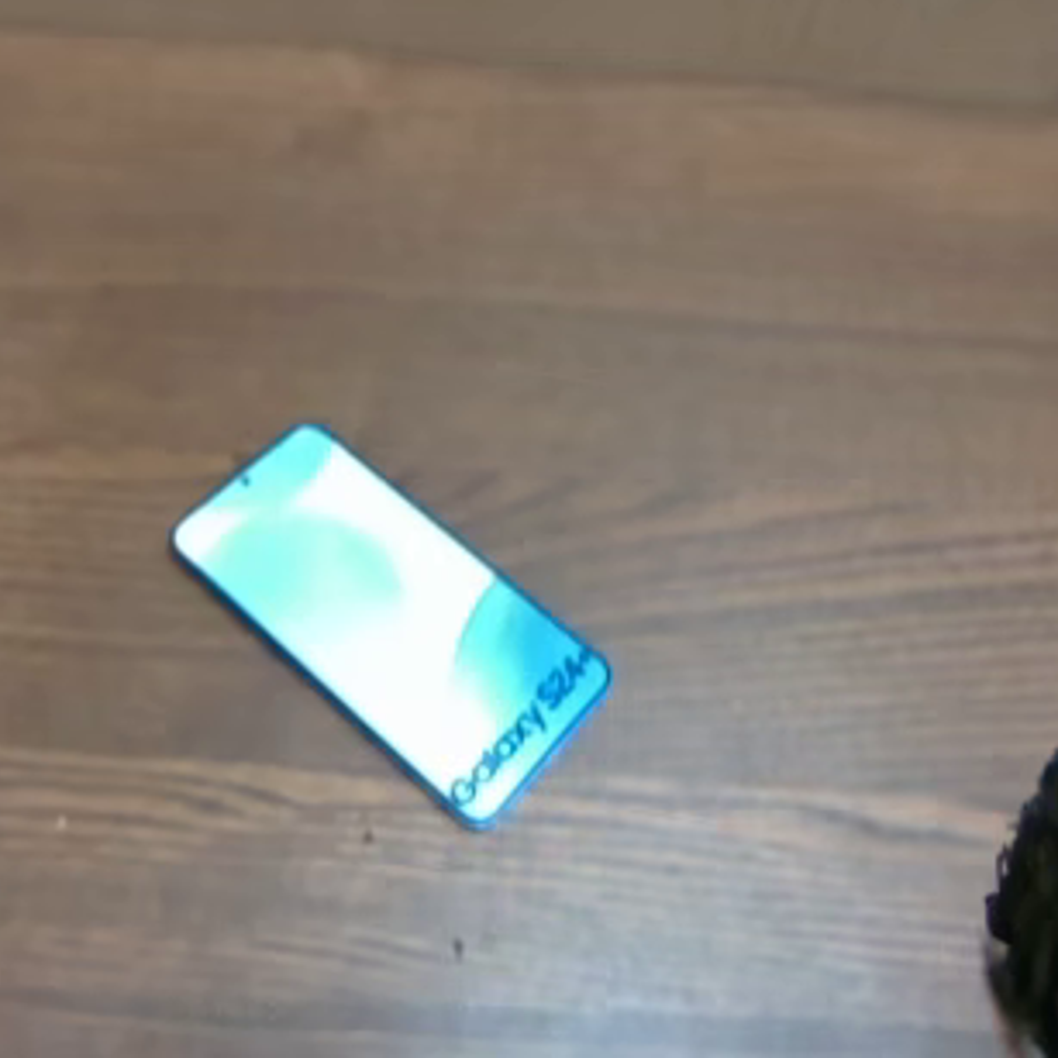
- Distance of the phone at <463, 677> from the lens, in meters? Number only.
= 0.394
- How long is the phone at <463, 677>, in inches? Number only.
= 6.2
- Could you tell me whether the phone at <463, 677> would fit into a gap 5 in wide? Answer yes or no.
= yes
